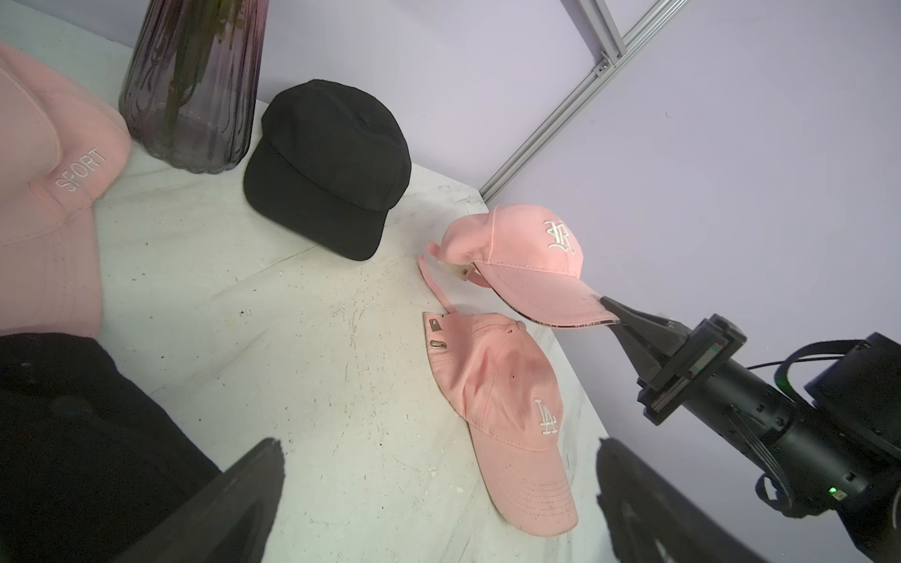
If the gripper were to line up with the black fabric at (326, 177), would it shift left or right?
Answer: Left
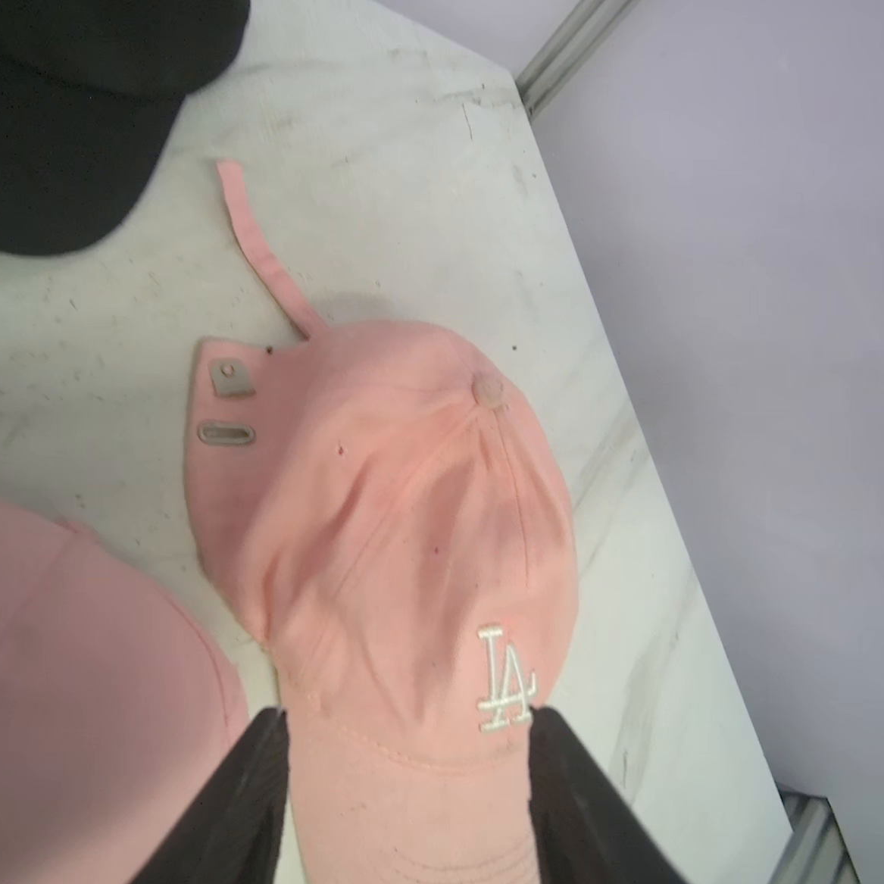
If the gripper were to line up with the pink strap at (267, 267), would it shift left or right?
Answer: Left
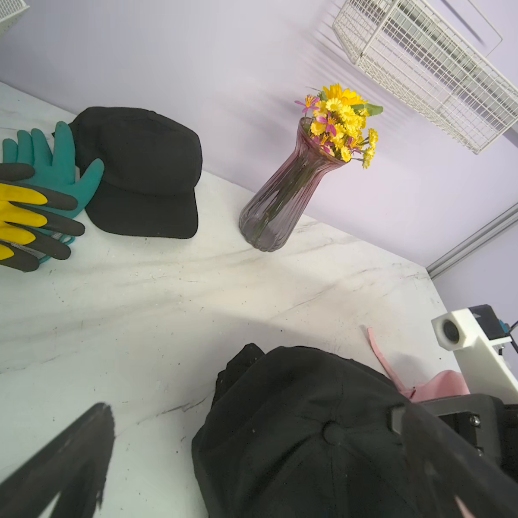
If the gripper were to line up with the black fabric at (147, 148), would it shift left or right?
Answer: Left
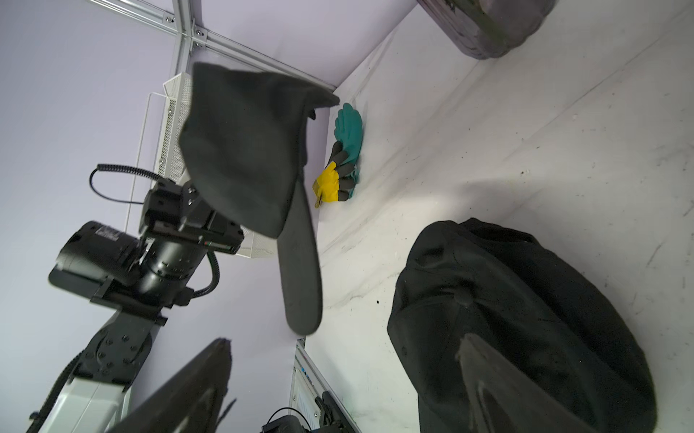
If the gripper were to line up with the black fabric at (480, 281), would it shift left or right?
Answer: Right
